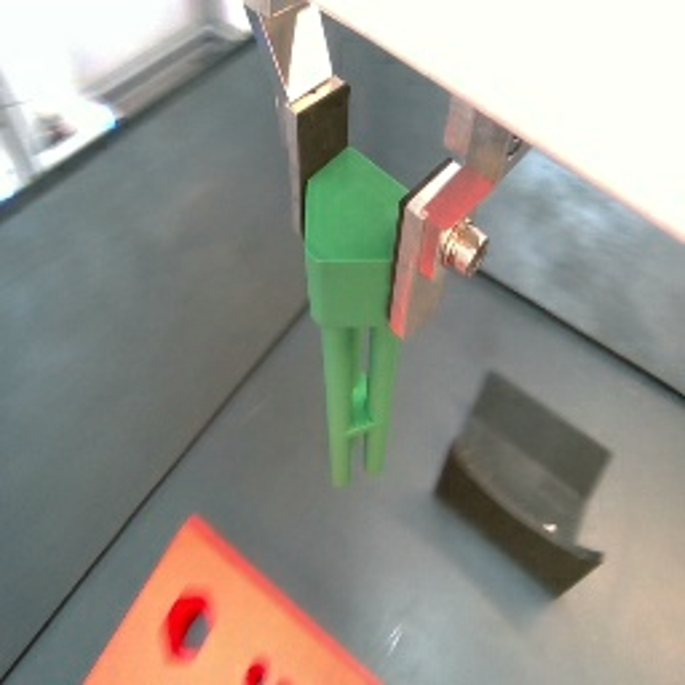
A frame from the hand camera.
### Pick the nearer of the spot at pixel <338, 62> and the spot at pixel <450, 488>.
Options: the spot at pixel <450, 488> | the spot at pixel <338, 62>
the spot at pixel <450, 488>

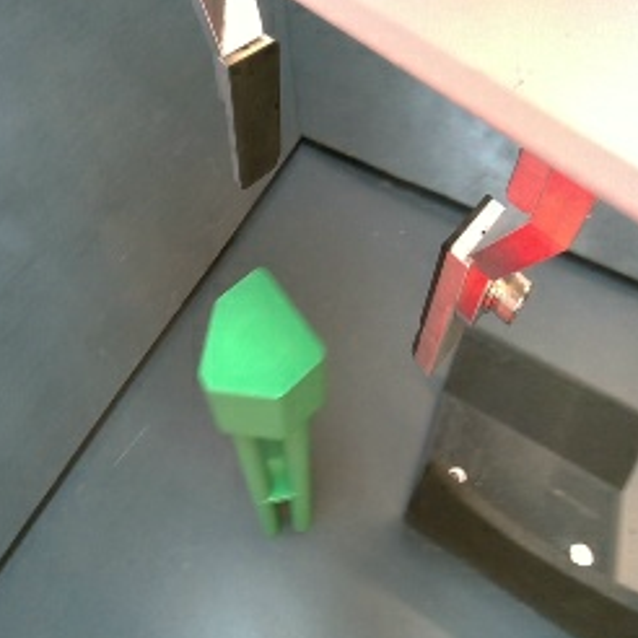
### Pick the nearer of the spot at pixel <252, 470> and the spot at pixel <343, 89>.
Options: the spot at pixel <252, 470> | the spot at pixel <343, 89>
the spot at pixel <252, 470>

